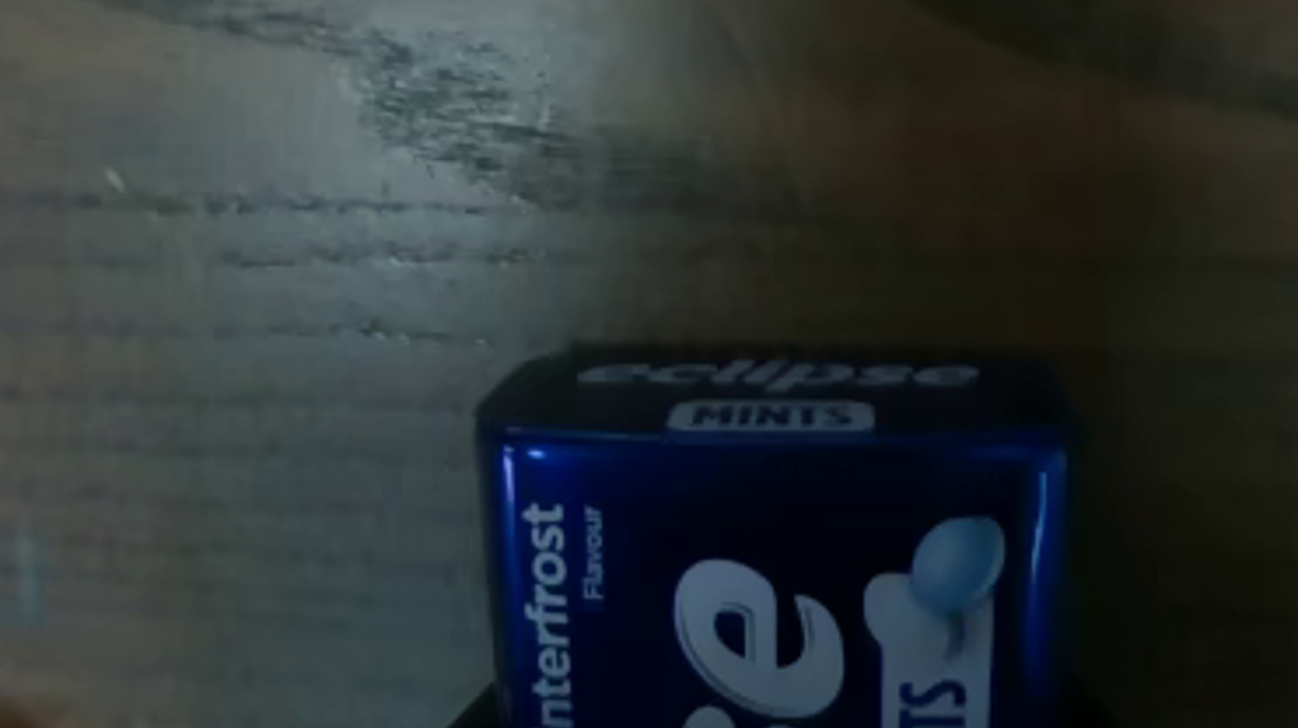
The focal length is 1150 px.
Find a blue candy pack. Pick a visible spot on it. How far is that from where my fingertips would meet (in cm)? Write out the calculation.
Where the fingertips would meet: at (826, 682), depth ≈ 9.9 cm
Blue candy pack: at (778, 516), depth ≈ 7.3 cm
Ahead = object depth - fingertip depth = 7.3 - 9.9 = -2.6 cm
Right of the fingertips ≈ -0.3 cm
Down from the fingertips ≈ -1.9 cm
Distance = √(ahead² + right² + down²) = √((-2.6)² + (-0.3)² + (-1.9)²) = 3.2 cm
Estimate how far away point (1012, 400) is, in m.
0.080
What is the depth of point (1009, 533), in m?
0.073
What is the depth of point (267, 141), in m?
0.091
